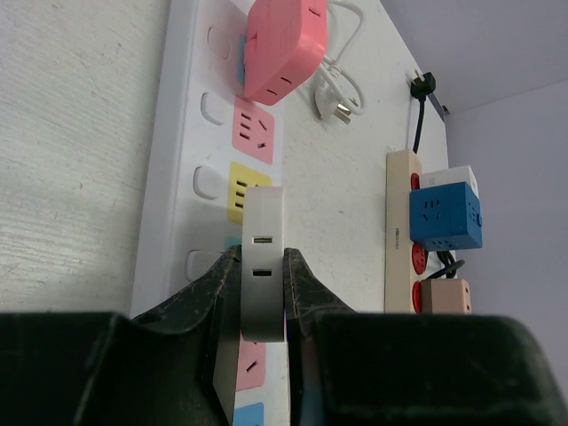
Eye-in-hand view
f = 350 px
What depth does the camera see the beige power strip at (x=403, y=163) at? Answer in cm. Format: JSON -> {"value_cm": 42.5}
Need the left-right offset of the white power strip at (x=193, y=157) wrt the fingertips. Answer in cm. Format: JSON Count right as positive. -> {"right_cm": -3.5}
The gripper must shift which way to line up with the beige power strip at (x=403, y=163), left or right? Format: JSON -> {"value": "right"}
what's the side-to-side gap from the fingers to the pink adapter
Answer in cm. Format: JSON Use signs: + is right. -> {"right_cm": 0.9}
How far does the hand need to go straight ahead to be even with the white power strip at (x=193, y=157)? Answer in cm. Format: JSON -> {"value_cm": 4.6}
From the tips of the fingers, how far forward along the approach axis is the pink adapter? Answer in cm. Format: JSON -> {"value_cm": 9.6}
